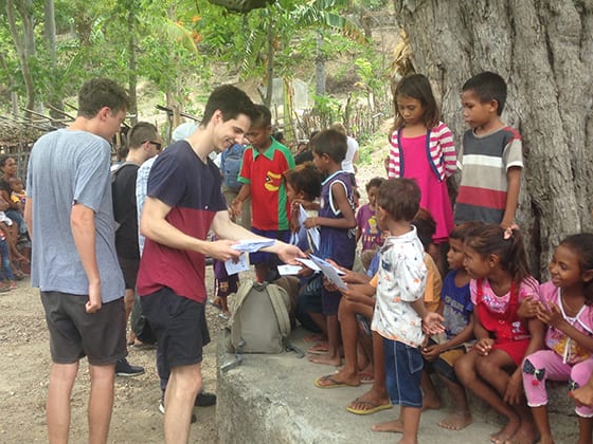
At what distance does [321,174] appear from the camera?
557 centimetres

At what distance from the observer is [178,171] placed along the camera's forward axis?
3252 millimetres

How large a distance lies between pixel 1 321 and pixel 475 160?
5638 mm

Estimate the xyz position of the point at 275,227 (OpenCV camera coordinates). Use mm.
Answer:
(-188, 53, 6013)

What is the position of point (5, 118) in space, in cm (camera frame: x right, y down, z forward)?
(-610, -217, 1370)

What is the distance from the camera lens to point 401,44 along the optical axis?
5.59 meters

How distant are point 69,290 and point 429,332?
185 cm

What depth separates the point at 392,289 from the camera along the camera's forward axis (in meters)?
3.24

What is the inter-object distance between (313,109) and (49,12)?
330 inches

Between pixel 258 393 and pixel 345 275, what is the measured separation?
2.80 ft

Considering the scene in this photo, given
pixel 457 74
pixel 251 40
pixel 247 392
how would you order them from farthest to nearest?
pixel 251 40 > pixel 457 74 > pixel 247 392

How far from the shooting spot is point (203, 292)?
3.51 metres

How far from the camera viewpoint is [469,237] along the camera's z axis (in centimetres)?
338

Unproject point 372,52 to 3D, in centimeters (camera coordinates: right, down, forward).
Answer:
(283, -638, 2513)

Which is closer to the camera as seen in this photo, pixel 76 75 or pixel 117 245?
pixel 117 245

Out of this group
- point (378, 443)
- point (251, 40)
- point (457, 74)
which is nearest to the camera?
point (378, 443)

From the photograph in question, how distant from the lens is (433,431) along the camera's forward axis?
3.41 meters

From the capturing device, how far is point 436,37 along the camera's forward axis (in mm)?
4711

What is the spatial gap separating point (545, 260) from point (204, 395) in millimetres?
2589

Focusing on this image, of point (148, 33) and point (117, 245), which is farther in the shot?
point (148, 33)

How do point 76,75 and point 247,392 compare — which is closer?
point 247,392

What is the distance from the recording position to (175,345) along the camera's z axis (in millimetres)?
3375

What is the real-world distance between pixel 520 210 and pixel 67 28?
3360cm
